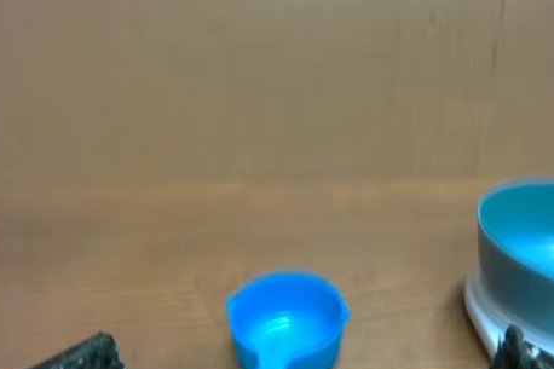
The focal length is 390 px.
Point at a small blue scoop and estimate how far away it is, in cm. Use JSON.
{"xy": [287, 310], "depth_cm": 33.7}
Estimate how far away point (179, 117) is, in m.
0.575
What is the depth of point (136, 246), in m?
0.463
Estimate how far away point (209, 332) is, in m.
0.341
